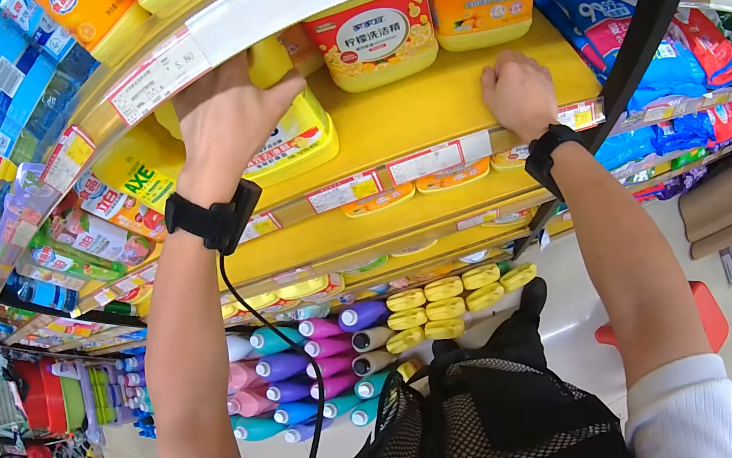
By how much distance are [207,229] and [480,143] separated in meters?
0.309

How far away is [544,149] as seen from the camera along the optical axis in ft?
0.942

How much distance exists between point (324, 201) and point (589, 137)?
1.260 ft

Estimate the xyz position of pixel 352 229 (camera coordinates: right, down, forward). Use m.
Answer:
(-0.028, 0.001, 0.668)

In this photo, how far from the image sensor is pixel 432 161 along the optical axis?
0.383m

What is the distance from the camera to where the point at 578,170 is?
250mm

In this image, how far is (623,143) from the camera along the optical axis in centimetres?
52.4

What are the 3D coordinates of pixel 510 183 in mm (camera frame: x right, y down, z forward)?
(326, -105, 688)

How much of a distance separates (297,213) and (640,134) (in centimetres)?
72.6

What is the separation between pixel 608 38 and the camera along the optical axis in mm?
303

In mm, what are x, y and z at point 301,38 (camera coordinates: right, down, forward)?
(-98, -271, 406)

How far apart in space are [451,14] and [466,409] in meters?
0.459

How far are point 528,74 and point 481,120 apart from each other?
82 mm

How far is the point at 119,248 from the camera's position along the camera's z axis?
16.53 inches

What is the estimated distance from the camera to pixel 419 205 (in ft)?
2.126

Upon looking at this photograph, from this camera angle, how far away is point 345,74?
0.383 m

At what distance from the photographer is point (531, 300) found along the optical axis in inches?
48.27
